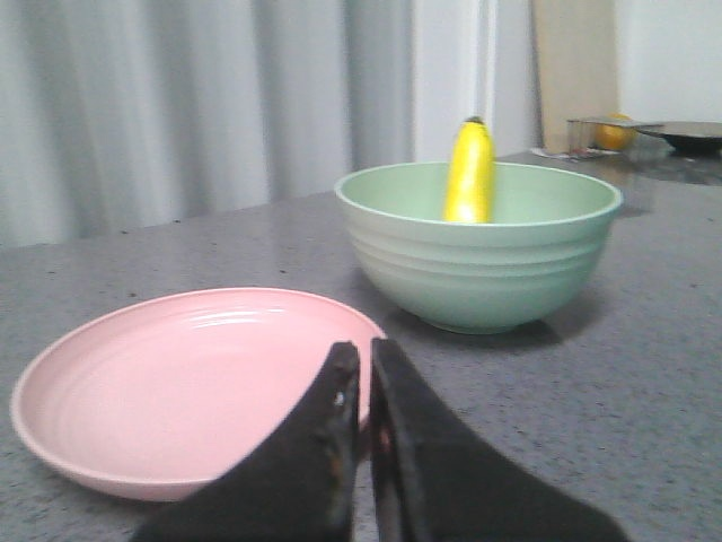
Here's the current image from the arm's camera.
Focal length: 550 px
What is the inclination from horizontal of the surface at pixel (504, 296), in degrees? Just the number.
65
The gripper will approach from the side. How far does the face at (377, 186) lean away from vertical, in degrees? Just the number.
17
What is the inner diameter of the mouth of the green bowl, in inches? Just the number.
8
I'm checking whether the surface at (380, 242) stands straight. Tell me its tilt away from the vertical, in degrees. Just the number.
12
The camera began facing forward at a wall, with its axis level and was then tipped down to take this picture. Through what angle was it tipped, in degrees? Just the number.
22
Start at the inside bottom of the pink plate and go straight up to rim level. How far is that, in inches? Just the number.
1
